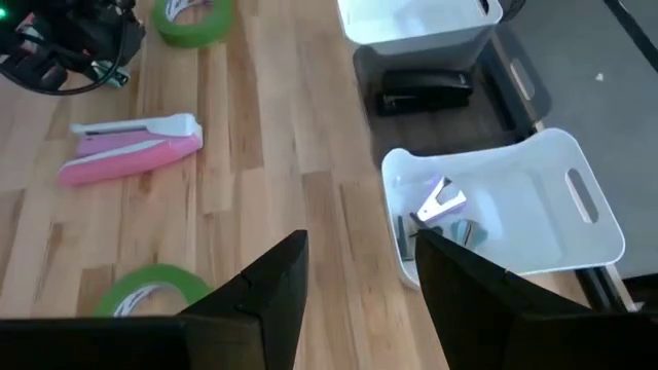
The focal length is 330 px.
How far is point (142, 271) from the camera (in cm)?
35.5
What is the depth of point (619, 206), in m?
1.272
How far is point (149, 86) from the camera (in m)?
0.491
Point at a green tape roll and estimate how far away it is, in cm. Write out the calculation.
Location: (195, 35)
Edge pixels: (154, 23), (230, 23)
Apparent size = 230 - 154 = 76 px
True size ≈ 11.7 cm
Distance = focal length × true size / apparent size = 330 × 11.7 / 76 = 50.8 cm
